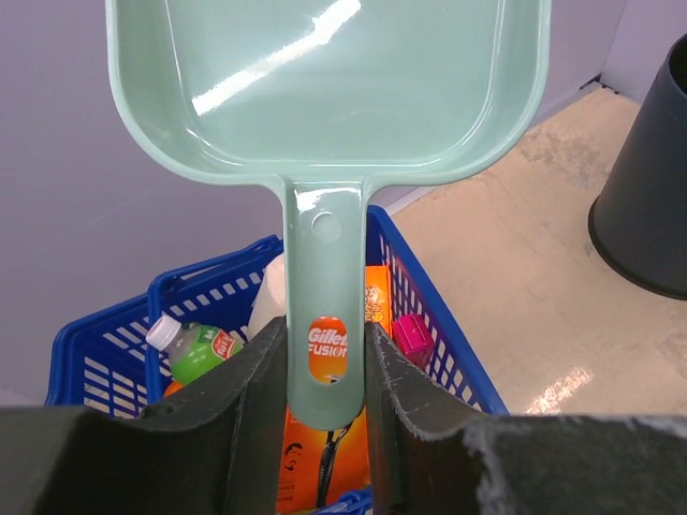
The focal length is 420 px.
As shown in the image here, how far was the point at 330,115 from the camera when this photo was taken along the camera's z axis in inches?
5.91

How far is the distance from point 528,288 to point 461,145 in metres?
0.52

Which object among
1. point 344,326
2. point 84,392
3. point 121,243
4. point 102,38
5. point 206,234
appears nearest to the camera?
point 344,326

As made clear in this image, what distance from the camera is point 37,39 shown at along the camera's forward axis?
35.7 centimetres

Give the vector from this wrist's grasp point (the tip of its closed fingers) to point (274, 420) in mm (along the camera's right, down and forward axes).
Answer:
(-11, 16, -43)

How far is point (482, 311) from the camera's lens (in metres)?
0.60

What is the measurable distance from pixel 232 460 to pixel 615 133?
0.89 meters

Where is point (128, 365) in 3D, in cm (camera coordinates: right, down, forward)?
(-27.6, 13.0, 51.5)

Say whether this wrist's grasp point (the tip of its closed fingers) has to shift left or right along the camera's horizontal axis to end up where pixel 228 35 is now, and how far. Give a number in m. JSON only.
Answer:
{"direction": "left", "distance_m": 0.034}

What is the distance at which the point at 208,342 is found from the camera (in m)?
0.39

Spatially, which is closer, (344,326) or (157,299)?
(344,326)

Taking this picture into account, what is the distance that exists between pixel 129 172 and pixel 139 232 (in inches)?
3.49

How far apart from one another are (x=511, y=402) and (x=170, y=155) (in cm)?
52.1

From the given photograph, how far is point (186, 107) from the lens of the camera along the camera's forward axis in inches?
5.79

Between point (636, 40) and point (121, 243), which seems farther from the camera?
point (636, 40)

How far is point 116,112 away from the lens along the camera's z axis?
0.43m

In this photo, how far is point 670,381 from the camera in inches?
20.03

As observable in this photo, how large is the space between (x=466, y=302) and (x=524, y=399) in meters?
0.15

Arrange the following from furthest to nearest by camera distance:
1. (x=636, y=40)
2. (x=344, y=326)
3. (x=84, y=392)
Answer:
(x=636, y=40)
(x=84, y=392)
(x=344, y=326)

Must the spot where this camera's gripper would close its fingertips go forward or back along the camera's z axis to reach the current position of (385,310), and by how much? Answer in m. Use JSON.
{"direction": "forward", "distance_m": 0.318}

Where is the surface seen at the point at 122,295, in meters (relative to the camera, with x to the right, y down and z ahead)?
(-0.320, 0.049, 0.585)

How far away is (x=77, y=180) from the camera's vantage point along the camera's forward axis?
0.45 metres

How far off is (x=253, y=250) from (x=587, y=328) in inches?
17.80

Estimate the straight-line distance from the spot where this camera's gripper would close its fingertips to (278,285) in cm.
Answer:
28.1

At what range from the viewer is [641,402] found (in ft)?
1.64

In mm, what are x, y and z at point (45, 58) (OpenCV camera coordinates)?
(-272, -181, 369)
